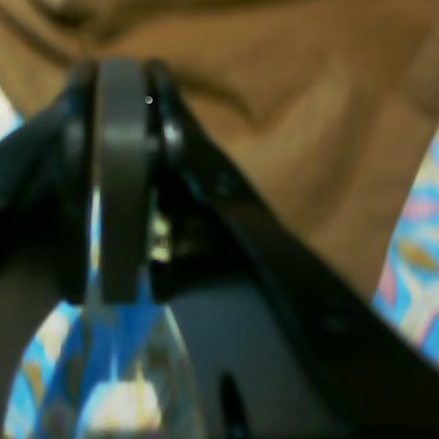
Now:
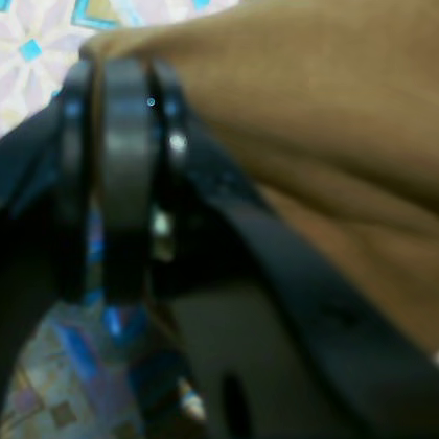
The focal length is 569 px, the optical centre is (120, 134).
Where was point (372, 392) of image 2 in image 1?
on the gripper
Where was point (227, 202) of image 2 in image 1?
on the gripper
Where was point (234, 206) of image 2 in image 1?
on the gripper
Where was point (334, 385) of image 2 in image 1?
on the gripper
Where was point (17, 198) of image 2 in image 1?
on the gripper
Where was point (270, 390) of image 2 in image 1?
on the gripper
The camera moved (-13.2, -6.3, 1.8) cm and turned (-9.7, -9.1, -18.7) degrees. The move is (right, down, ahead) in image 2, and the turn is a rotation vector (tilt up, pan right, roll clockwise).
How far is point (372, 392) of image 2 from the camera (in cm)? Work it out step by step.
Same point in image 1: it moves with the camera, so can't triangulate
Depth ≈ 5.3 cm
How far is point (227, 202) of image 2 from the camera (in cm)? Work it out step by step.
Same point in image 1: it moves with the camera, so can't triangulate
Depth ≈ 8.2 cm
